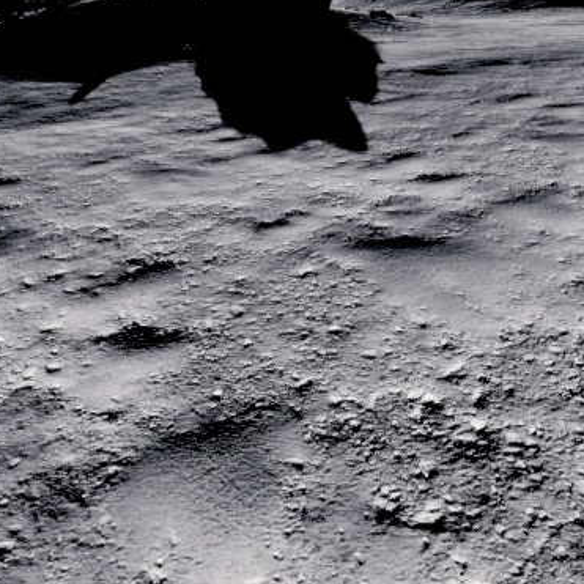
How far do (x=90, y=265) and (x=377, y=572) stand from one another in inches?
147

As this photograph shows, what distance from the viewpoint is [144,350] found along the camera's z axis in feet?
12.2

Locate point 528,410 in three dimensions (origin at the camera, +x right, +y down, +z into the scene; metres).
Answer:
(1.32, 0.63, 2.96)

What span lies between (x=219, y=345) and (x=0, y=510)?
5.02ft

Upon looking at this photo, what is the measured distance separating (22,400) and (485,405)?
2.81 m

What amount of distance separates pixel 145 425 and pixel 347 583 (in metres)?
1.40

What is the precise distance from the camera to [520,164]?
6.23m

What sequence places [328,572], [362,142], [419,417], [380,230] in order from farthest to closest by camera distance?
[362,142] > [380,230] > [419,417] > [328,572]

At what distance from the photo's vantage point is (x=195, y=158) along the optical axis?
308 inches

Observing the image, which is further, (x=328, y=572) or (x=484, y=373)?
(x=484, y=373)

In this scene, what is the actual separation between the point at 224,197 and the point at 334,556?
460cm

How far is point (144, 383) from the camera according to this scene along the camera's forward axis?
3409mm

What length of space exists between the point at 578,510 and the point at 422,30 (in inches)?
894

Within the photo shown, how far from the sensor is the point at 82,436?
3.05 m

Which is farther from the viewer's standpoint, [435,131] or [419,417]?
[435,131]

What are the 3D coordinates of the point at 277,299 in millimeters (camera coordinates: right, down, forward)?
(-112, 33, 4118)

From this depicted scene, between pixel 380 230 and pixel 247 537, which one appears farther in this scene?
pixel 380 230

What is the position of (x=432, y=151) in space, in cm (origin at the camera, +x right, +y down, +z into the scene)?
(204, -206, 707)

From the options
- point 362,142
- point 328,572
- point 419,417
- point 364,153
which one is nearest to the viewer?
point 328,572

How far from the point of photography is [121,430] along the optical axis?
3074 mm

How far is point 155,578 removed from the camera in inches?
93.6

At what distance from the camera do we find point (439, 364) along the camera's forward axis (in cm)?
334

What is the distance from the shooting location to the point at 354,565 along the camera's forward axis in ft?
7.73
